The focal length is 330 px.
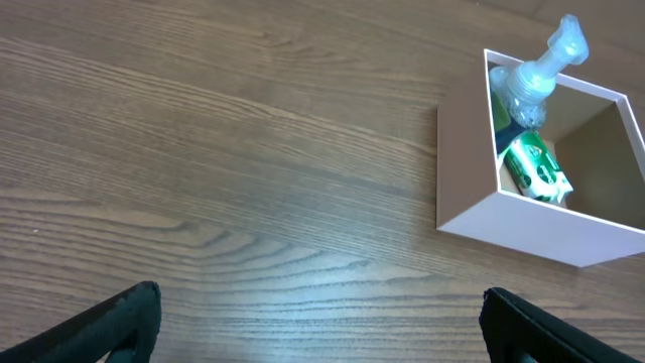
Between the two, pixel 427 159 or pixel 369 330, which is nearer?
pixel 369 330

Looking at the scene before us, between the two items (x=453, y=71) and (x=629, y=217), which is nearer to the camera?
(x=629, y=217)

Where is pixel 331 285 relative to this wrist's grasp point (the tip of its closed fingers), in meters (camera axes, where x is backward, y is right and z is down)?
(-0.214, 0.008, 0.064)

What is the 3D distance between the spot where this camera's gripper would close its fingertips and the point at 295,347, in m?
0.214

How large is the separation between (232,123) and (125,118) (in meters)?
0.109

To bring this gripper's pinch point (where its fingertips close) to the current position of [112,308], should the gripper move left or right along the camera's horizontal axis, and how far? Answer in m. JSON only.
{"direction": "left", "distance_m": 0.048}

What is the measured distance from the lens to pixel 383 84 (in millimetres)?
449

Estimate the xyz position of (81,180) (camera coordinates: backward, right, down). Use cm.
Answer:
(-30.2, -22.6, -0.1)

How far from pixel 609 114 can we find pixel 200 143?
0.476 m

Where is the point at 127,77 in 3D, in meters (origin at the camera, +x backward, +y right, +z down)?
(-0.364, -0.220, -0.118)

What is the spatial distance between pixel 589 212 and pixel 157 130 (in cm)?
50.1

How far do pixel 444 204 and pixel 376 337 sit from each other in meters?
0.157

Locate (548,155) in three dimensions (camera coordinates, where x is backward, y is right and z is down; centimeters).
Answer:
(-41.2, 28.6, -3.4)

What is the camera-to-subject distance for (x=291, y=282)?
0.303m

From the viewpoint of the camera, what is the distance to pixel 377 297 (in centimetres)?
31.4

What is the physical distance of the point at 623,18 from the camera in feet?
1.955

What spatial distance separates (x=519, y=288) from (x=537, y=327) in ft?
1.101

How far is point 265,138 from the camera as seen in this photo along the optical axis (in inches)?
14.45

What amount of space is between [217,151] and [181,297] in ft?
0.486

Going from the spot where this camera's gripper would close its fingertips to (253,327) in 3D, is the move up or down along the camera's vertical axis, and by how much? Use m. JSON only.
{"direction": "down", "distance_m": 0.090}

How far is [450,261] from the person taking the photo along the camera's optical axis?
1.142 ft

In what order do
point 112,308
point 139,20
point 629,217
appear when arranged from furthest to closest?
point 139,20 → point 629,217 → point 112,308

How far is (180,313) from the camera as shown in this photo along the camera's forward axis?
272mm

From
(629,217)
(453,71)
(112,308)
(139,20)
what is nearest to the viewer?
(112,308)

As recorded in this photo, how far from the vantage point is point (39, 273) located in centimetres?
26.2

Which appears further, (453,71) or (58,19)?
(453,71)

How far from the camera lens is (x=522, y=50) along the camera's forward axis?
0.562 meters
